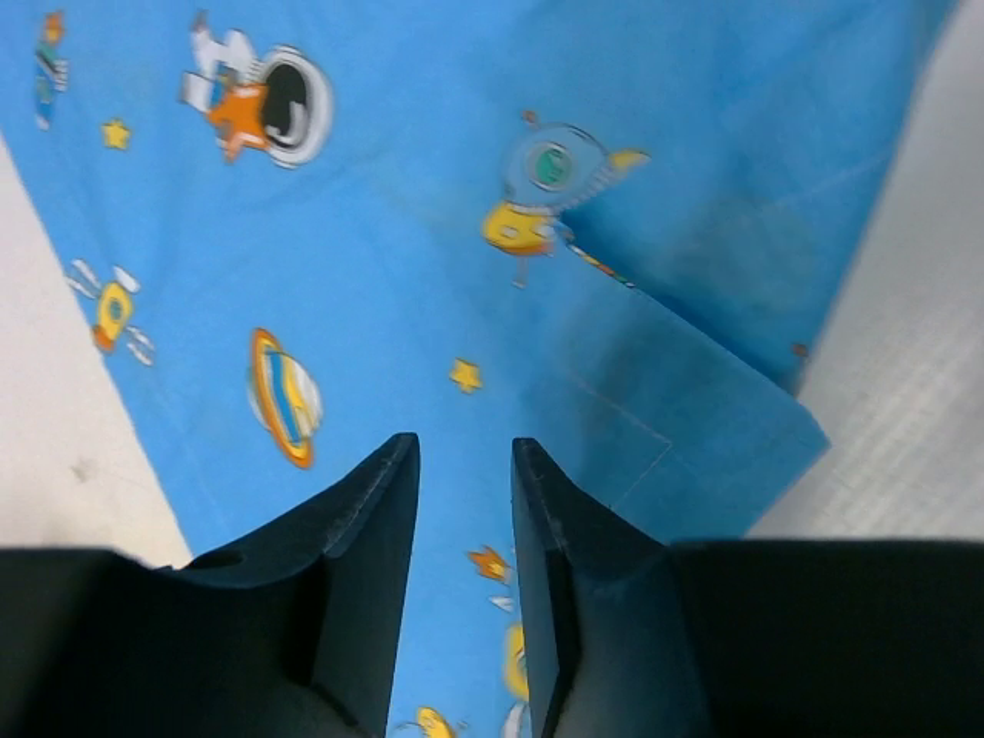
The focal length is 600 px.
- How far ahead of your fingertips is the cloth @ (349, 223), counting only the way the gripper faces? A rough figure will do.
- Approx. 10 centimetres.
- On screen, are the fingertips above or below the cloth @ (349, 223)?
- In the photo, the fingertips are below the cloth @ (349, 223).
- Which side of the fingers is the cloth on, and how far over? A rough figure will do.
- 4 centimetres to the left, approximately.
